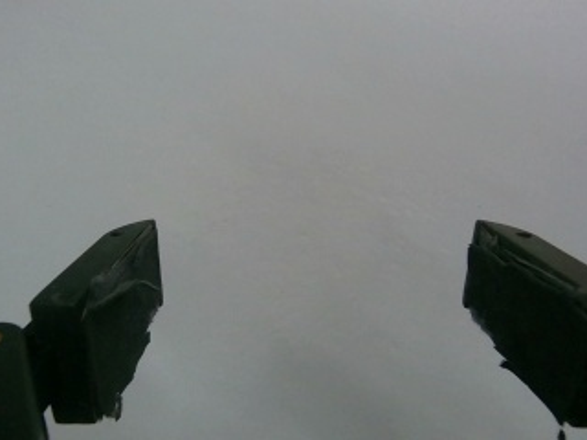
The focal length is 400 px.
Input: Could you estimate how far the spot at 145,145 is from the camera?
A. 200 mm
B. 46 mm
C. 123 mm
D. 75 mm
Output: A
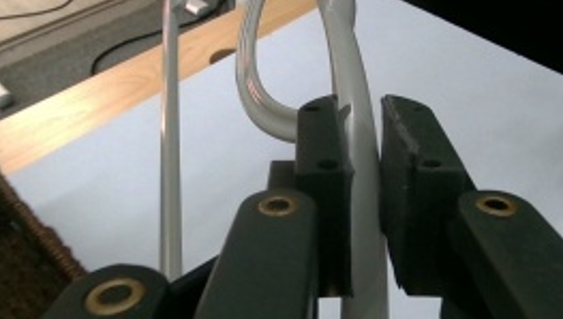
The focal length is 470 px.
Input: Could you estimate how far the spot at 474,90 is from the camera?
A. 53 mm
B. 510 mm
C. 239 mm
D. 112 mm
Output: B
